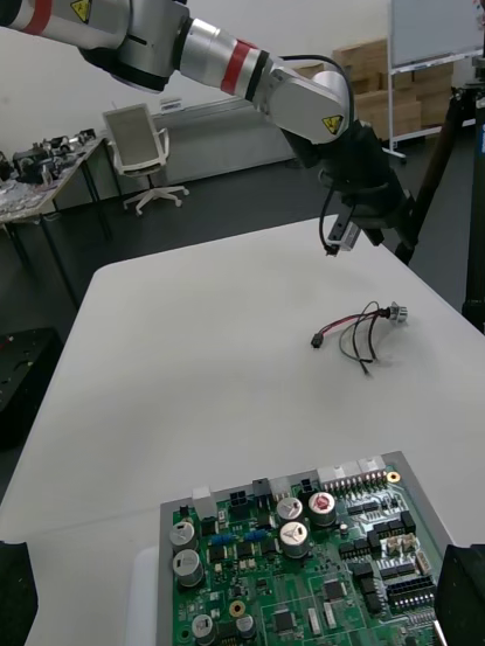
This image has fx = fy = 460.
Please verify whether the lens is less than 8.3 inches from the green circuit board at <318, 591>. No.
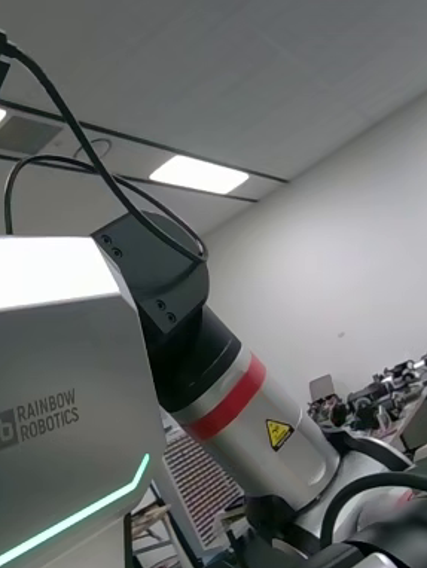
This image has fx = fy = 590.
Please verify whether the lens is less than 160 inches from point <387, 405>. Yes.
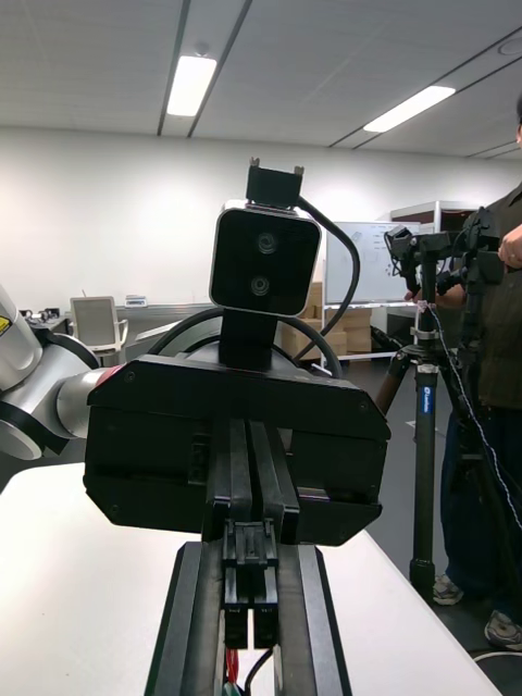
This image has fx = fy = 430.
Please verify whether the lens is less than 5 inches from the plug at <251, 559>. Yes.
